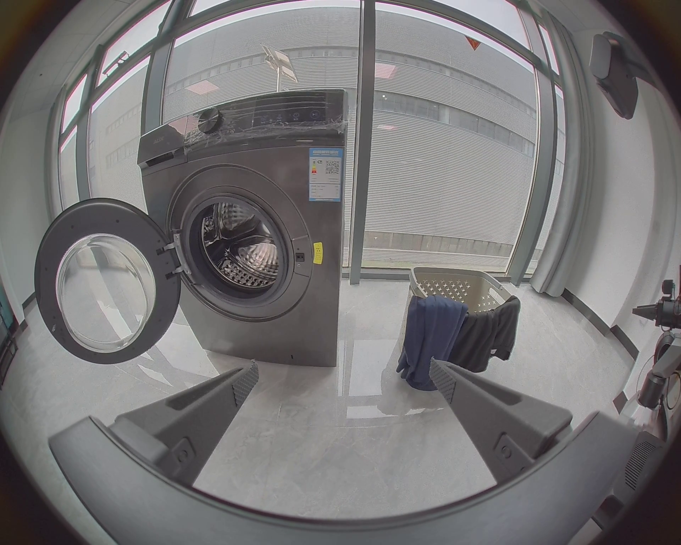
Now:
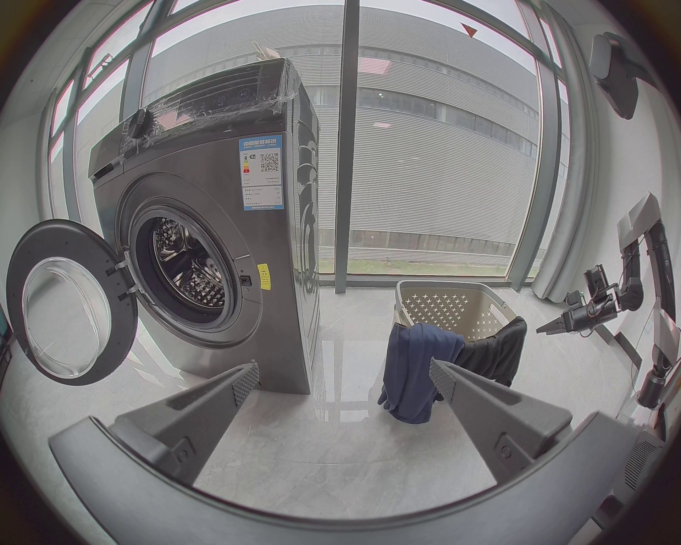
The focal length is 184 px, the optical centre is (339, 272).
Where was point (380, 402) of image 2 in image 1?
[398, 370]
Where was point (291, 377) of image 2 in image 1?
[320, 351]
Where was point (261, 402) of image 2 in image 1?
[291, 375]
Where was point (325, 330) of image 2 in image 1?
[343, 314]
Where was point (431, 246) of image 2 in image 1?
[436, 242]
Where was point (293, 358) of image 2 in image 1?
[329, 327]
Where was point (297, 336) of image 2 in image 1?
[336, 306]
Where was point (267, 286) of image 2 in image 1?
[319, 261]
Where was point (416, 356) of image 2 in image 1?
[431, 320]
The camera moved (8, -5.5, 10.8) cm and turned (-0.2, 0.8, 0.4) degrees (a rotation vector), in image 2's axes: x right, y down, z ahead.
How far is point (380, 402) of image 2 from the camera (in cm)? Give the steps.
Match in image 1: (398, 370)
Lens distortion: too large to triangulate
Depth ≈ 48.4 cm
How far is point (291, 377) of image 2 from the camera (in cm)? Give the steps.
Match in image 1: (320, 351)
Lens distortion: too large to triangulate
Depth ≈ 49.3 cm
